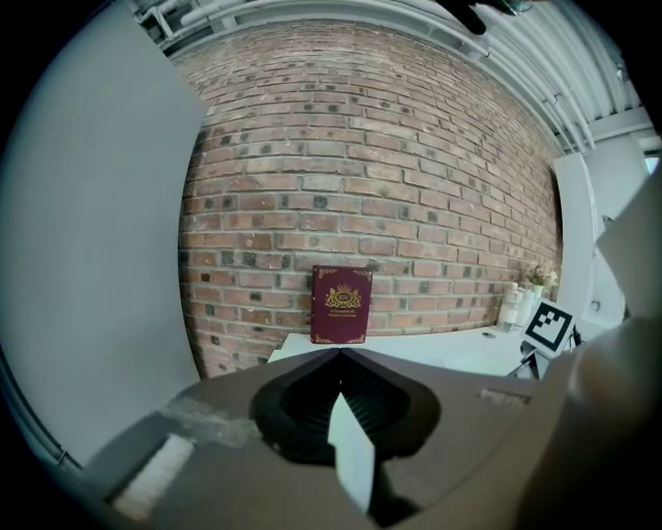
Q: Is the point at [383, 373] more than 50 millimeters from where the picture was taken?
A. No
B. Yes
A: B
Q: Is the point at [403, 176] more than 600 millimeters from where the picture was taken?
A. Yes
B. No
A: B
Q: Is the point at [265, 356] more than 1000 millimeters from where the picture was taken?
A. No
B. Yes
A: A
Q: Is the point at [336, 307] more than 200 millimeters from where the picture was taken?
A. No
B. Yes
A: B
